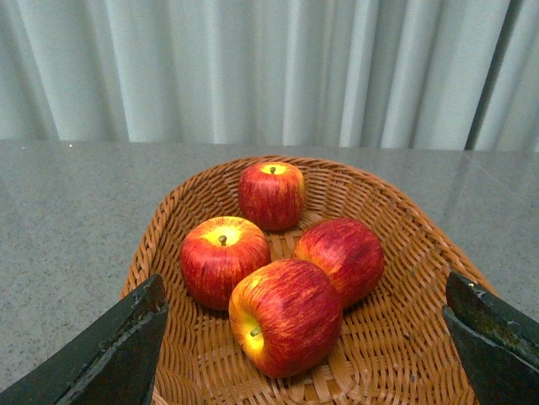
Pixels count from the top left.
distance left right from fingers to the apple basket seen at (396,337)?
86 millimeters right.
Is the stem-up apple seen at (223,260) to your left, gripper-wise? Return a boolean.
True
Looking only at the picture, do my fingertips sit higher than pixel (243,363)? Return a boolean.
True.
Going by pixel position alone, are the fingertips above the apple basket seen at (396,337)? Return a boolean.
True.
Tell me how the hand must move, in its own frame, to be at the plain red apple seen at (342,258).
43 millimeters right, 82 millimeters down, 112 millimeters forward.
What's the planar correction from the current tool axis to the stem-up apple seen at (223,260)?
41 millimeters left, 80 millimeters down.
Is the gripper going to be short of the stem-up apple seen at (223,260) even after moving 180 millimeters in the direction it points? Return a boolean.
False
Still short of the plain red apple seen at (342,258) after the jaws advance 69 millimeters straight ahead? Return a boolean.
True
